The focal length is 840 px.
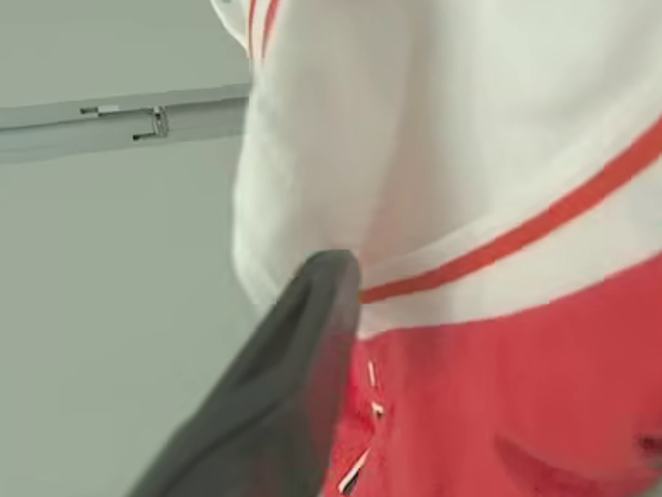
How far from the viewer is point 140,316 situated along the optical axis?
1.10 m

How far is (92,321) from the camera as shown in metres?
1.07

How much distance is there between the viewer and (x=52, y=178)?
883 mm

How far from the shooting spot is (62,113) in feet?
2.71

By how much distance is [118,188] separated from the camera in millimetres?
920

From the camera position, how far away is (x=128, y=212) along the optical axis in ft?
3.13
